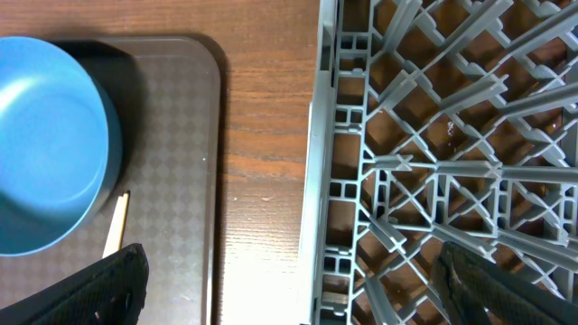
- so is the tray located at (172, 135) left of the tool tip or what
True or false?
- true
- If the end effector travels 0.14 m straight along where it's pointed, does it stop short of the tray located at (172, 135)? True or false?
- true
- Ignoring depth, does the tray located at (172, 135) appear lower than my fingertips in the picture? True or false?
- false
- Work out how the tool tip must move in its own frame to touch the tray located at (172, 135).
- 0.116 m left / 0.028 m down / 0.207 m forward
